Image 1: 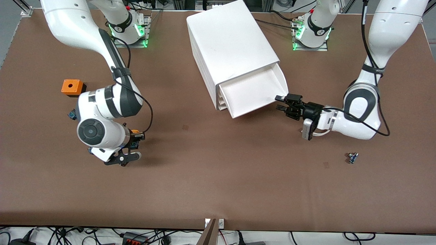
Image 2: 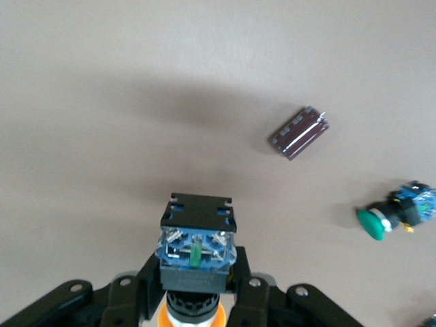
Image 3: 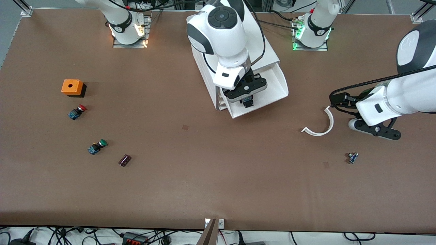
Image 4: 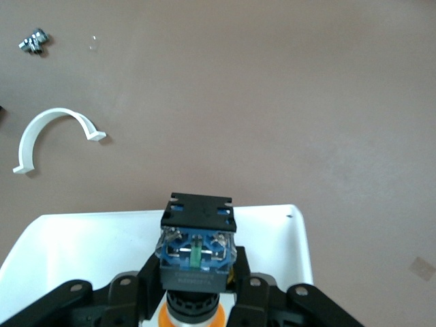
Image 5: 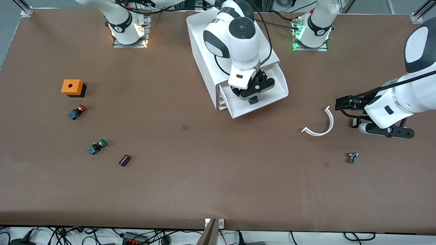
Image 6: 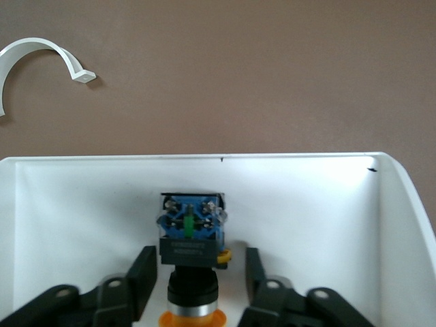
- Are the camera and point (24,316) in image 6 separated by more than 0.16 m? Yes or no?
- No
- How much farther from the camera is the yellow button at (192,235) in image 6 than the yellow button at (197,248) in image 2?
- 0.022 m
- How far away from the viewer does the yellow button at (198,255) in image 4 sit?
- 0.121 m
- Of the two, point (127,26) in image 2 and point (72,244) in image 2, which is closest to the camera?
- Point (127,26) in image 2
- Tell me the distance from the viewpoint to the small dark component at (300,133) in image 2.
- 0.257 m
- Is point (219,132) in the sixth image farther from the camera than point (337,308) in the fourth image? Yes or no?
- Yes
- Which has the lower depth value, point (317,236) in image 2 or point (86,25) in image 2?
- Point (86,25) in image 2
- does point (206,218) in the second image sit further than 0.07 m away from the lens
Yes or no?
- Yes
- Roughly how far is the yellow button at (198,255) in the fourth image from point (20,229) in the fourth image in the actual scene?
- 0.566 m
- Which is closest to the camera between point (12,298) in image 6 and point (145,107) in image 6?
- Point (12,298) in image 6
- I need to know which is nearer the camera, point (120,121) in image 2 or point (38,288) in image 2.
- Point (120,121) in image 2
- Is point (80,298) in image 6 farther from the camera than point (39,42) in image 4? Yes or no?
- No
